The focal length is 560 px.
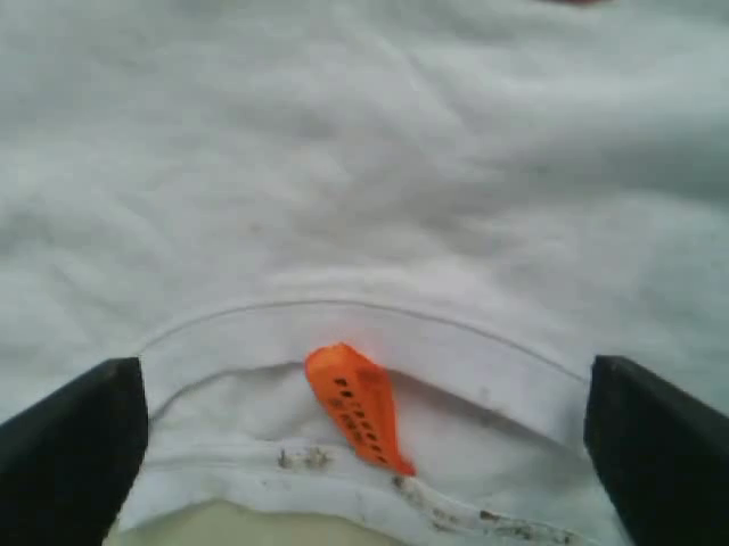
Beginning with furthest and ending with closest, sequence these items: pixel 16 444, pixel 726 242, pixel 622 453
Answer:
pixel 726 242
pixel 622 453
pixel 16 444

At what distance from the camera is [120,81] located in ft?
0.477

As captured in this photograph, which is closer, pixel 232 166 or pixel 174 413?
pixel 232 166

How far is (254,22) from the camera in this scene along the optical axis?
13.4 centimetres

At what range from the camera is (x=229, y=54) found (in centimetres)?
13.9

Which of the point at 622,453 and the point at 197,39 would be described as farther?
the point at 197,39

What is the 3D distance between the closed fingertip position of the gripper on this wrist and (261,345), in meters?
0.060

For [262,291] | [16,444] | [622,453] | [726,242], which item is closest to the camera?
[16,444]

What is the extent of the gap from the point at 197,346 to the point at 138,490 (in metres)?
0.074

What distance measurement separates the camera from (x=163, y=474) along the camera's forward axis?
0.666 feet

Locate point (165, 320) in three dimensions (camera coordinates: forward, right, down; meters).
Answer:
(0.175, -0.061, 0.023)

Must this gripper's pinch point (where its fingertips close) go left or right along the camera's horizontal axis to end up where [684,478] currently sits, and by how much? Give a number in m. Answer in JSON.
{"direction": "right", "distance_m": 0.048}

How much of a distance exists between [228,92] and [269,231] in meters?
0.039

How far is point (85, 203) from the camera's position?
0.525ft

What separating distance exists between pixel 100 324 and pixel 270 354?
0.056m

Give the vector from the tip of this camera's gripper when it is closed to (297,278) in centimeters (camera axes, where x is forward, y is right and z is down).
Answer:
(4.3, -2.0, -2.3)

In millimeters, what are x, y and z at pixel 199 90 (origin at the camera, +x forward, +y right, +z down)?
(143, -41, -40)

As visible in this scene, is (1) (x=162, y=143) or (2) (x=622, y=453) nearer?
(2) (x=622, y=453)

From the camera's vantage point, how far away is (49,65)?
146mm

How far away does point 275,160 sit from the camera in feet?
0.485

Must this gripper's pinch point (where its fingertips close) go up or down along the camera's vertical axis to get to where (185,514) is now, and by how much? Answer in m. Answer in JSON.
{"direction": "down", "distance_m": 0.070}

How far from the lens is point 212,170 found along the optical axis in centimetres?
15.2

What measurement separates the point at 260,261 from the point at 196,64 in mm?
55

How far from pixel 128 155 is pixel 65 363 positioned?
0.264ft

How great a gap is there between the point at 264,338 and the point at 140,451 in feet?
0.186

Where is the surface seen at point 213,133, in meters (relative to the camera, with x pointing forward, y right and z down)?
(0.147, -0.039, -0.030)

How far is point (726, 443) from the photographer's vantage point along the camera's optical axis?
82 millimetres
